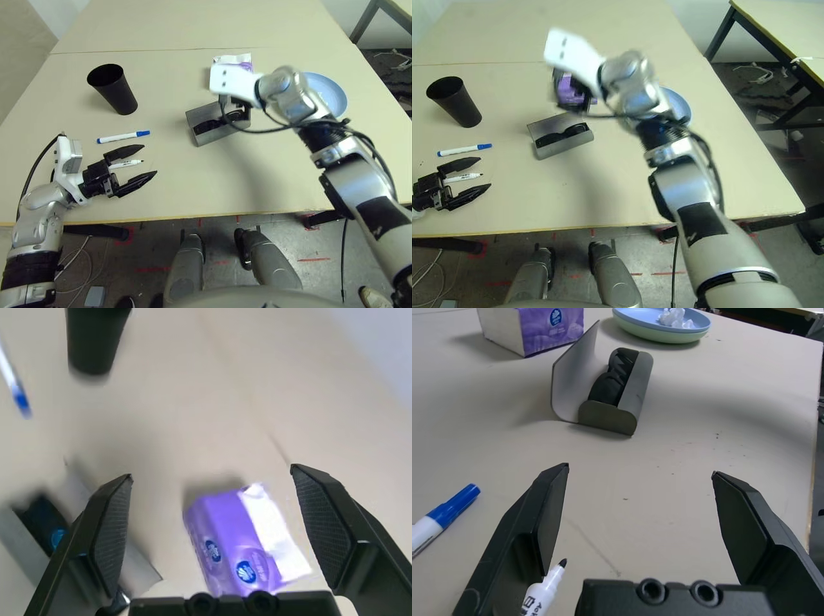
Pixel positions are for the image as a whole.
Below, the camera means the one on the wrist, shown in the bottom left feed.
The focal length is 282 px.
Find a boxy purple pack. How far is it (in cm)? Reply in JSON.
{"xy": [241, 544], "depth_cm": 29.1}
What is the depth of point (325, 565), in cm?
9.6
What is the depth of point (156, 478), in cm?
36.6
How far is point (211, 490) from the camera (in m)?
0.391
